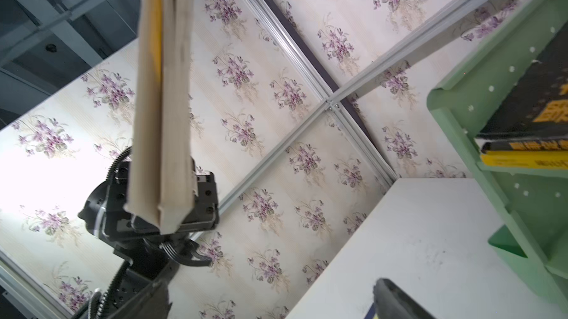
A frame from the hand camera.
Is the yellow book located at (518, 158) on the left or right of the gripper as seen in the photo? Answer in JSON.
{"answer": "right"}
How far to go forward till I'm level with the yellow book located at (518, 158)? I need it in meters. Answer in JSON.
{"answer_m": 0.102}
